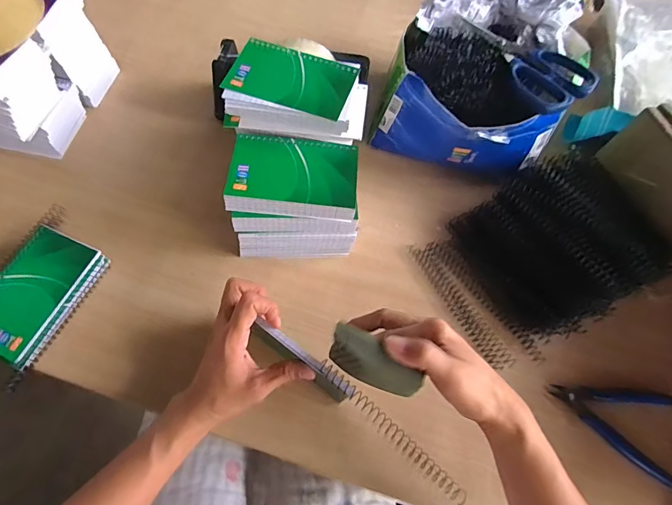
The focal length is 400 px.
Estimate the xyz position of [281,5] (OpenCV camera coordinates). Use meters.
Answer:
(-0.104, -0.463, 0.716)

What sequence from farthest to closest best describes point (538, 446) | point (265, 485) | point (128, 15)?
point (128, 15) > point (265, 485) > point (538, 446)

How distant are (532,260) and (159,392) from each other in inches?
16.74

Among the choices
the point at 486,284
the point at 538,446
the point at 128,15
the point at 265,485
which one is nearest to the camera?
the point at 538,446

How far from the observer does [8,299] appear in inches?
15.66

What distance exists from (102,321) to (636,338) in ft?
1.975

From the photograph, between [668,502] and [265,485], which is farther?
[265,485]

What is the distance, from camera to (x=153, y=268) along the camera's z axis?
18.52 inches

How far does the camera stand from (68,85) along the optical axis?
1.615 ft

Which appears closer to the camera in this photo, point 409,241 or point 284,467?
point 409,241

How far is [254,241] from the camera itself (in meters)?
0.443

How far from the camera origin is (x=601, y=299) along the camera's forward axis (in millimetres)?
456

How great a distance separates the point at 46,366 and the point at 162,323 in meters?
0.122

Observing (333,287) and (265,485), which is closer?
(333,287)

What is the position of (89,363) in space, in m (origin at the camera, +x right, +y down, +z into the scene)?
(-0.261, 0.116, 0.411)

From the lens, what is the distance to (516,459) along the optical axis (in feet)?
1.051

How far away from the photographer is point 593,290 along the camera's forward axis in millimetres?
455

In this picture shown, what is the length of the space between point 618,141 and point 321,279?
421mm

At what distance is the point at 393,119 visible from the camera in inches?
20.16

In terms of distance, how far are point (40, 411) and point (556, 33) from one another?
158.4 cm

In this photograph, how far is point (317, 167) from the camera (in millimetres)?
410

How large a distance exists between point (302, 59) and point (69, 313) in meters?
0.375

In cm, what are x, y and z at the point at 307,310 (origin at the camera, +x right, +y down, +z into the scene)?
(-3.5, 6.4, 46.0)
